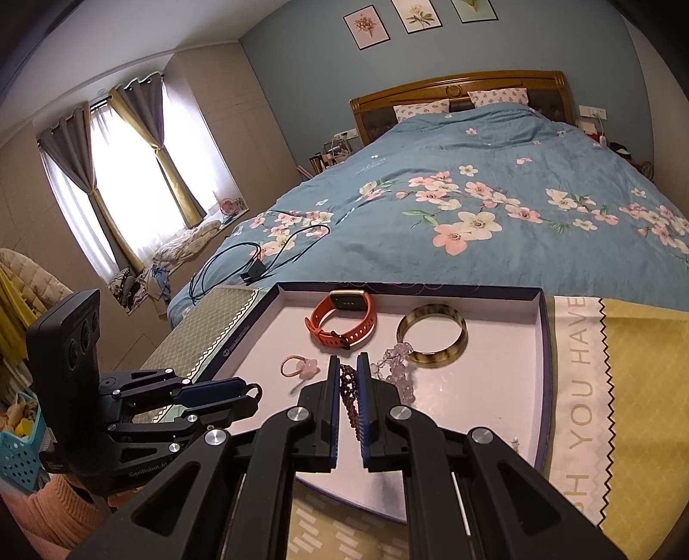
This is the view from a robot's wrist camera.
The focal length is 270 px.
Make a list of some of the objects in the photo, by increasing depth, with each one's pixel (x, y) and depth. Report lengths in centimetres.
- white shallow tray: [500, 383]; 16.5 cm
- clear crystal bracelet: [394, 358]; 18.7 cm
- brown patterned bangle: [443, 356]; 19.7 cm
- pink hair tie: [307, 368]; 23.7 cm
- red smartwatch: [342, 300]; 27.8 cm
- blue floral bedspread: [506, 194]; 55.2 cm
- black cable: [198, 277]; 90.9 cm
- floral pillow: [402, 112]; 161.7 cm

